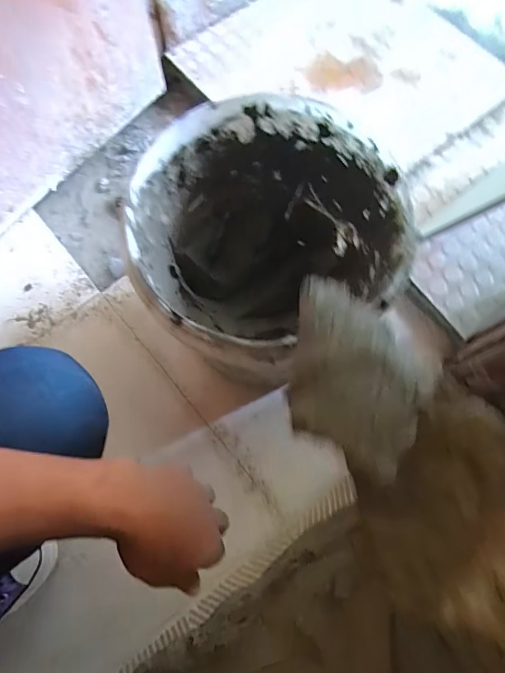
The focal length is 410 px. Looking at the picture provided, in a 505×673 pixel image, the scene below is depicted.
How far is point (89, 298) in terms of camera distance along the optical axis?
0.713 m

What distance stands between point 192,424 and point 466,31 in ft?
2.964

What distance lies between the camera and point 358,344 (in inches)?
8.47

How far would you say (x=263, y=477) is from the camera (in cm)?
62.8

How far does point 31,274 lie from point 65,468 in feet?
1.761

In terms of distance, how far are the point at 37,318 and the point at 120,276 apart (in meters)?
0.156

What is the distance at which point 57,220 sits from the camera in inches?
31.05

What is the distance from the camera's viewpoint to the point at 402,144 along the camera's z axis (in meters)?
0.866

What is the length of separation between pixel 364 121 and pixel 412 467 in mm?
815

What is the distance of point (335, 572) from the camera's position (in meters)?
0.532

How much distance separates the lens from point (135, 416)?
25.43 inches

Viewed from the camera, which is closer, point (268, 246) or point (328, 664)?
point (328, 664)

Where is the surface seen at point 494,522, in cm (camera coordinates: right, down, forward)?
(12.3, 9.5, 20.9)

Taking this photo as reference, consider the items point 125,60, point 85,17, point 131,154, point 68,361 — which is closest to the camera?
point 68,361

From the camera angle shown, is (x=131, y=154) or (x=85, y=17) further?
(x=131, y=154)

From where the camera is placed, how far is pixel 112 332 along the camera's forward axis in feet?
2.279

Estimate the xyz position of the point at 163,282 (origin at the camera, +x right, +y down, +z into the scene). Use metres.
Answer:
(-0.113, -0.068, 0.519)

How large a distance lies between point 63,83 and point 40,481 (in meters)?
0.660

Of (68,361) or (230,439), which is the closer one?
(68,361)

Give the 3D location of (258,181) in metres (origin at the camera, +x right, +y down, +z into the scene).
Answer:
(0.009, -0.212, 0.559)

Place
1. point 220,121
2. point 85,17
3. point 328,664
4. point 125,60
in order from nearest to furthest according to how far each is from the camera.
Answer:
point 220,121
point 328,664
point 85,17
point 125,60

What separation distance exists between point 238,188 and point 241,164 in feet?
0.138

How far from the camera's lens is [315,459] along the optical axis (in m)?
0.628
